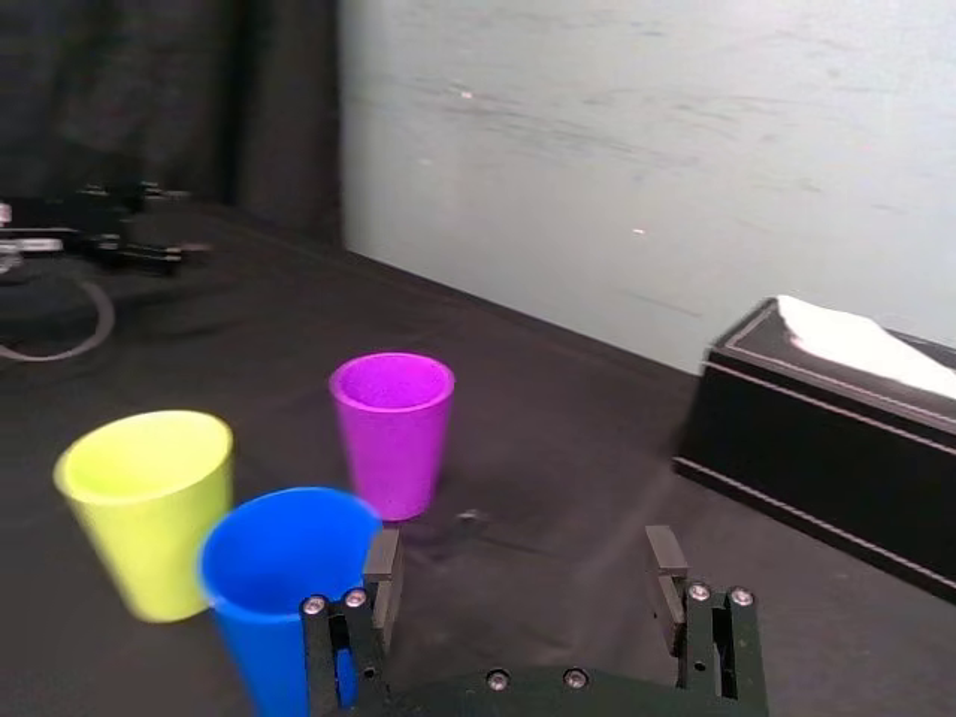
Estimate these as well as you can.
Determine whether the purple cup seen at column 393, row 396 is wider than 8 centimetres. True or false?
False.

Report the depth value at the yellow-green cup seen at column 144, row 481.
27.5 centimetres.

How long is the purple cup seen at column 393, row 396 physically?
9.6 centimetres.

